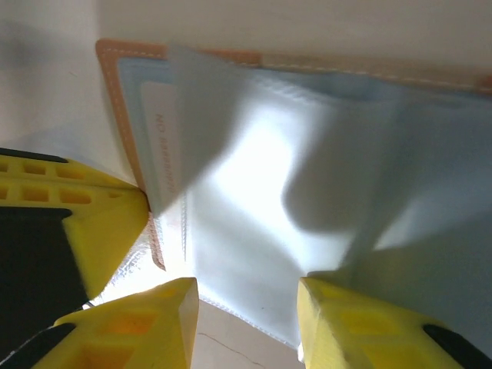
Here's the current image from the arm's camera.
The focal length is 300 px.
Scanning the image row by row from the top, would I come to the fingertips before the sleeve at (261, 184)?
No.
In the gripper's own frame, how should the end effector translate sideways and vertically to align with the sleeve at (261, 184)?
Right 0.4 cm, up 3.2 cm.
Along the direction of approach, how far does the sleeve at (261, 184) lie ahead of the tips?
1.2 cm.
